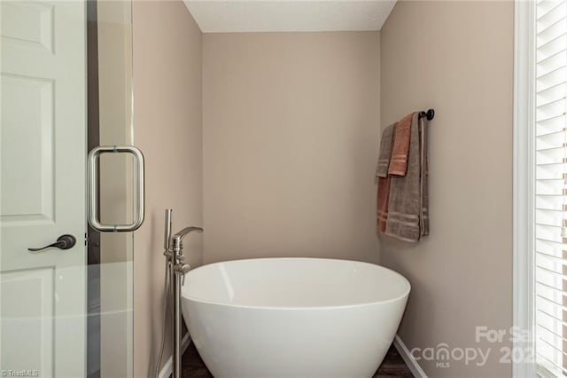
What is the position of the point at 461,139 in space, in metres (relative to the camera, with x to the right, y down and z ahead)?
(0.79, -0.22, 1.60)

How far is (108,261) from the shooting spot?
1.08m

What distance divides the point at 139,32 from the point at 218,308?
1.37m

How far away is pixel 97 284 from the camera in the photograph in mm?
1055

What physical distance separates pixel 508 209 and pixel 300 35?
86.6 inches

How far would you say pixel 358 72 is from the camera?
2.91 metres

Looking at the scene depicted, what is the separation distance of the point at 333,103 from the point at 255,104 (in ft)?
2.07

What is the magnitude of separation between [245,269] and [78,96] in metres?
1.87

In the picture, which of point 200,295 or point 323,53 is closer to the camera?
point 200,295

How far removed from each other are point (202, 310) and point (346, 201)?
1606mm

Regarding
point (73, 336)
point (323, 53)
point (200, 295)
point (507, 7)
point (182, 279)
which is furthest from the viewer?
point (323, 53)

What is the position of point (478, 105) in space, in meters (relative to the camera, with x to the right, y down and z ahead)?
(0.79, -0.34, 1.45)

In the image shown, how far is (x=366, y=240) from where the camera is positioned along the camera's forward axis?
2.92m

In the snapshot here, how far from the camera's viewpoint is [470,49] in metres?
1.50

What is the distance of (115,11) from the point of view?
1.10m

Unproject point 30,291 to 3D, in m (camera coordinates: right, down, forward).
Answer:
(-0.61, 0.25, 0.88)

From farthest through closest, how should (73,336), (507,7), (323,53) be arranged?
(323,53)
(507,7)
(73,336)

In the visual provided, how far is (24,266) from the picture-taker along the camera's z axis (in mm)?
856

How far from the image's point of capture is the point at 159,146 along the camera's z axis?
1997 millimetres

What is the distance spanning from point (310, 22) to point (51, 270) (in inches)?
98.0

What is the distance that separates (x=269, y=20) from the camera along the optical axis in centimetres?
273

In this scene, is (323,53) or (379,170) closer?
(379,170)

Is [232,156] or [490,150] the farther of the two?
[232,156]
